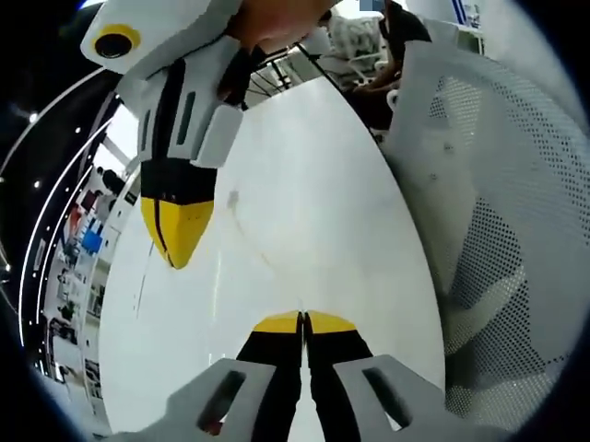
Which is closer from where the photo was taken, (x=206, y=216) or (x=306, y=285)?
(x=206, y=216)

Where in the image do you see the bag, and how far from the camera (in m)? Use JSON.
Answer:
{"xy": [262, 248], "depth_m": 0.250}

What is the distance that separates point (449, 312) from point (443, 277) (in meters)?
0.036

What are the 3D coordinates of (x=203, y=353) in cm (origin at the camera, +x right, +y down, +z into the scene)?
(-13.3, 17.9, 19.8)

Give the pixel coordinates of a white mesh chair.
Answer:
(498, 185)

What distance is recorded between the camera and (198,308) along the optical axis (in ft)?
0.798

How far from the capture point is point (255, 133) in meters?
0.465

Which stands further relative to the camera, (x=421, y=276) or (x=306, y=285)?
(x=306, y=285)

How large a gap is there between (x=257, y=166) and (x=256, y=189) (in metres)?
0.067

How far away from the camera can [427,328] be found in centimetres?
12.3

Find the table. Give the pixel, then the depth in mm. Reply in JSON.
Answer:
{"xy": [313, 166], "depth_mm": 291}

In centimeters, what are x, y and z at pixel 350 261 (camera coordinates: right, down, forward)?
(5.1, 3.9, 19.1)

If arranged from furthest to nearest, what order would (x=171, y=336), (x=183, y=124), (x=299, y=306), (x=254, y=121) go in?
1. (x=254, y=121)
2. (x=171, y=336)
3. (x=299, y=306)
4. (x=183, y=124)

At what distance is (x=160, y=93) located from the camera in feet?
0.243

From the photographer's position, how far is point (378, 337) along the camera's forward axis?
14.0cm

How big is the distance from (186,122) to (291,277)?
18.0 cm

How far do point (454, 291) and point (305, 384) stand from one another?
0.166 metres

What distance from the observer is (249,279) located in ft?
0.762

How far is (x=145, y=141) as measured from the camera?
0.285 ft

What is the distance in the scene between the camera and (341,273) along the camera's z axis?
188mm
